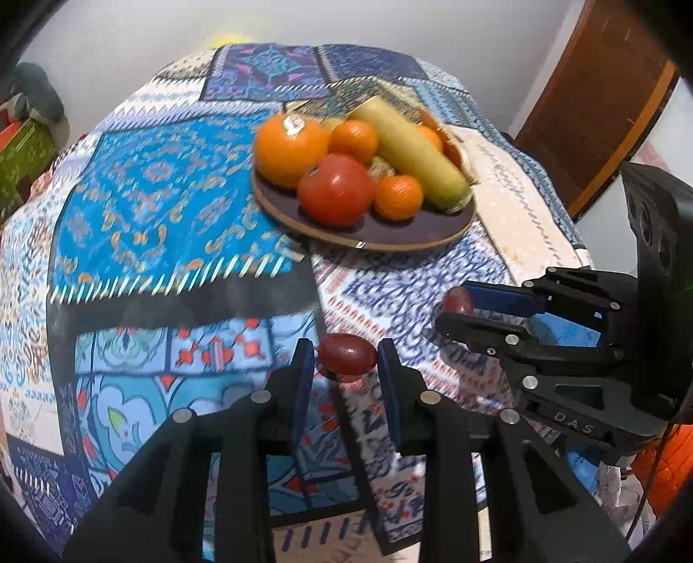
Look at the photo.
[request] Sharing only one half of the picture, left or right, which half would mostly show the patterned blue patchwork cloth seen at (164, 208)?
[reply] Left.
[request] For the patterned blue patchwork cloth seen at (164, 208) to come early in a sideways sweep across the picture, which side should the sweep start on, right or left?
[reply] Left.
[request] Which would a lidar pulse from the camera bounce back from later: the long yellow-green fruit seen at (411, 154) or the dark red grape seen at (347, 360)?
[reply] The long yellow-green fruit.
